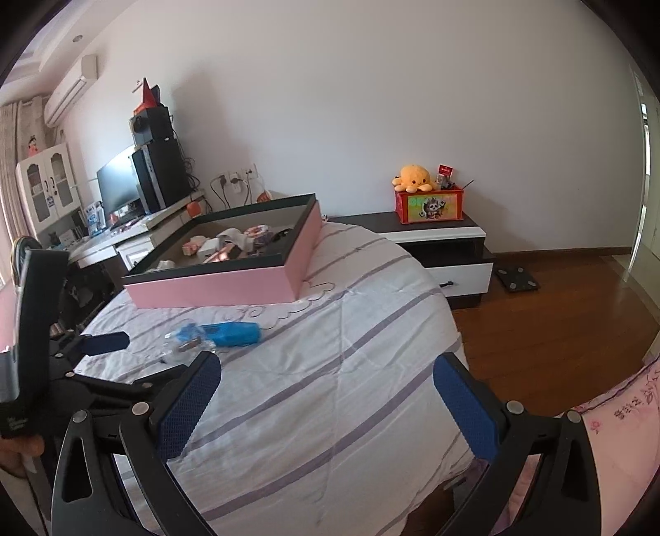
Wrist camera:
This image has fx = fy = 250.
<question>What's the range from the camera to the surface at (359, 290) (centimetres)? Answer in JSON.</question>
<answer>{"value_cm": 26.8}</answer>
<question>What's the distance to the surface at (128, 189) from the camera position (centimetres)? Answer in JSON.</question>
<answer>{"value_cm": 120.2}</answer>
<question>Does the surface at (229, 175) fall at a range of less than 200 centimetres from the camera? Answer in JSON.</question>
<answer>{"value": true}</answer>
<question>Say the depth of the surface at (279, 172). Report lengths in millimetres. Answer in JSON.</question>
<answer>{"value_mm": 1273}</answer>
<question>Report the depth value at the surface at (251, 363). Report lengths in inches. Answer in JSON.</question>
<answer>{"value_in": 8.1}</answer>
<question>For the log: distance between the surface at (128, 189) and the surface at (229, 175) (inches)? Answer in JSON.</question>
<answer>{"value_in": 29.0}</answer>
